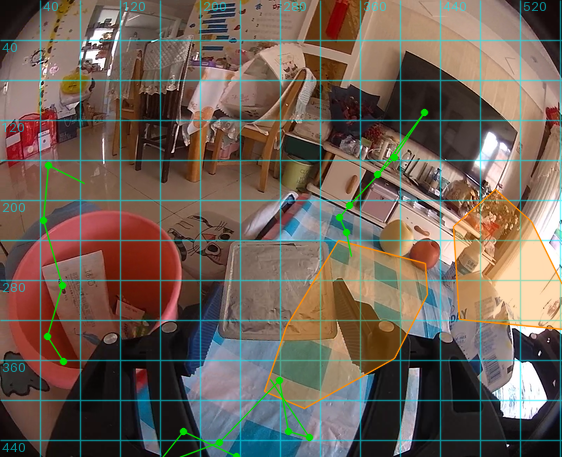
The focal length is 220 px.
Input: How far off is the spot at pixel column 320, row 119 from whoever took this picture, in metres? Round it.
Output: Roughly 1.5 m
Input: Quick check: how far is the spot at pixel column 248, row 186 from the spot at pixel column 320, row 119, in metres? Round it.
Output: Roughly 0.8 m
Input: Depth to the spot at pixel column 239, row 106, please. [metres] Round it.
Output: Roughly 1.3 m
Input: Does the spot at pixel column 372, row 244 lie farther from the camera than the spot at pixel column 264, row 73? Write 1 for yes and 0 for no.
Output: 0
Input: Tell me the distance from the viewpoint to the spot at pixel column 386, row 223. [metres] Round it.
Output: Roughly 1.4 m
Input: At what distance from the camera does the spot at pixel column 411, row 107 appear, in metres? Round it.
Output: Roughly 1.2 m
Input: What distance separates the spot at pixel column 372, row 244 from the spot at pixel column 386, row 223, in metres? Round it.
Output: Roughly 1.2 m
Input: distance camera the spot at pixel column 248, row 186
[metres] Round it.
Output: Roughly 1.6 m
